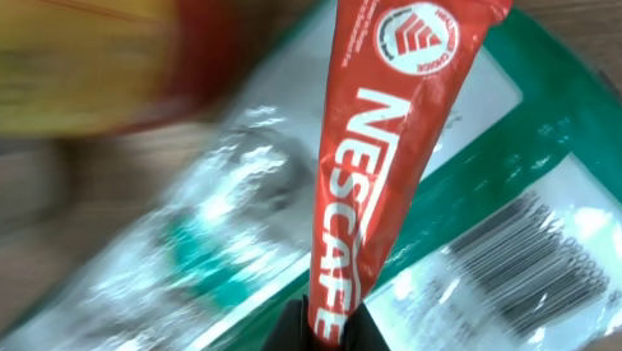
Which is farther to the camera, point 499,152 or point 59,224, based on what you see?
point 59,224

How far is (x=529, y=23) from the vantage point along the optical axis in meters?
0.117

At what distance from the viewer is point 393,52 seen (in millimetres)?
81

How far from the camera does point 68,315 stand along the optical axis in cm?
18.3

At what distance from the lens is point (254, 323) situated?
15.5 cm

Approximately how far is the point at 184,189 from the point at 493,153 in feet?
0.348

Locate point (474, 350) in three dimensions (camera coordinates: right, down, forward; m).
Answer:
(0.052, 0.056, 0.130)

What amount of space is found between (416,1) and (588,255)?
0.090 metres

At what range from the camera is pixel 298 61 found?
13.7 centimetres

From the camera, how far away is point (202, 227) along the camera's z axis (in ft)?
0.505

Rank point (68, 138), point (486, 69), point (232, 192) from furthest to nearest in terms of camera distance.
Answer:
point (68, 138), point (232, 192), point (486, 69)

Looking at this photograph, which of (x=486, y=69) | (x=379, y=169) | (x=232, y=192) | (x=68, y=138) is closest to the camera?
(x=379, y=169)

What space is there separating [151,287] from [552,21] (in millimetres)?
169

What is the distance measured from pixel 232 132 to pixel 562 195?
0.105 meters

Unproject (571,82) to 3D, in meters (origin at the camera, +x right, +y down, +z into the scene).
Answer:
(0.074, -0.026, 0.114)

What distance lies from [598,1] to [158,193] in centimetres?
17.1

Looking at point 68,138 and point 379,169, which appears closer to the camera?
point 379,169

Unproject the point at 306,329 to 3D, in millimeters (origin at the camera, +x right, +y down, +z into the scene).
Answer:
(-1, 29, 79)

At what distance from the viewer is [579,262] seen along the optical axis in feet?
0.382

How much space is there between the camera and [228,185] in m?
0.148

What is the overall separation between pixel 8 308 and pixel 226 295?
146mm

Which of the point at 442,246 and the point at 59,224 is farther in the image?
the point at 59,224

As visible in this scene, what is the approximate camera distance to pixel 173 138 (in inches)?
6.72
